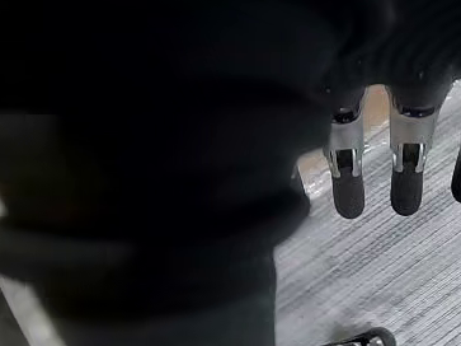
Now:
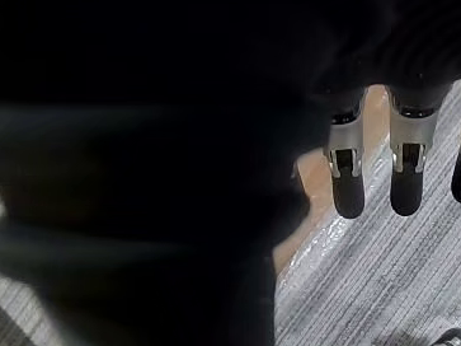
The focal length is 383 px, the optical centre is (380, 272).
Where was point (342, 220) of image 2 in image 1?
[310, 192]
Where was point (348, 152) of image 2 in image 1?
on the gripper
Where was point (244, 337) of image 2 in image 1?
on the gripper
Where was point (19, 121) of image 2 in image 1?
on the gripper
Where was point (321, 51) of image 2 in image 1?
on the gripper
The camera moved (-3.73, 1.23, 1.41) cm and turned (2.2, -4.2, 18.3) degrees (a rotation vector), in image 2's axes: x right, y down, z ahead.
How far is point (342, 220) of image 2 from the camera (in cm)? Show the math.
Match in image 1: (310, 192)
Lens distortion: small
With the camera's turn undone = (310, 192) rotated by (-2.2, 4.2, -18.3) degrees = (320, 229)
Parallax in x = 320 − 342 = -22 px
Pixels from centre = 320 − 380 = -60 px
Depth = (focal length × move right − pixels from centre × move ahead) ÷ parallax = (383 × (-3.73) − (-60) × 1.41) ÷ (-22) = (-1428.59 − (-84.6)) ÷ (-22) = -1343.99 ÷ (-22) = 61.1 cm
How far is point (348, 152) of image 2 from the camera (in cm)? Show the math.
Match in image 1: it moves with the camera, so can't triangulate
Depth ≈ 14.2 cm
